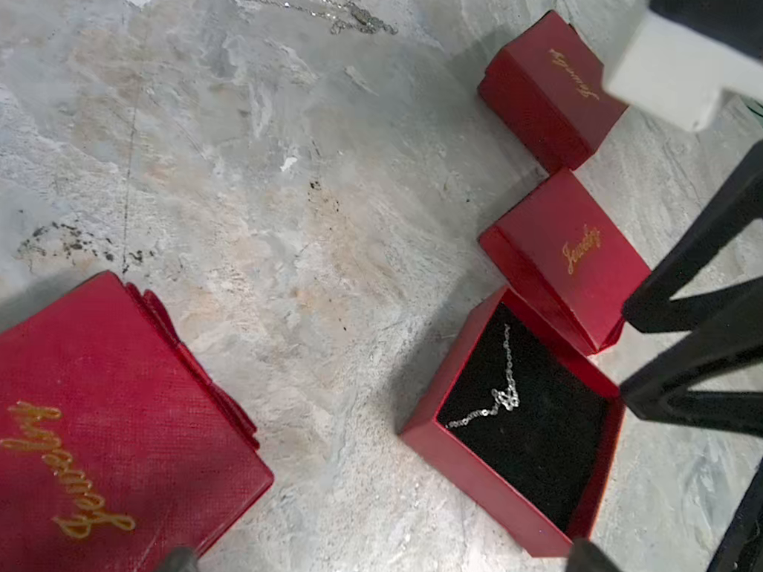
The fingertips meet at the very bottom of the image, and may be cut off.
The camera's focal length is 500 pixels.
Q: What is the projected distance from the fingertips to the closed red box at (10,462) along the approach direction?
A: 3.6 centimeters along the approach axis.
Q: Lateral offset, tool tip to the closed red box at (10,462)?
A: Probably 9.9 centimeters to the left.
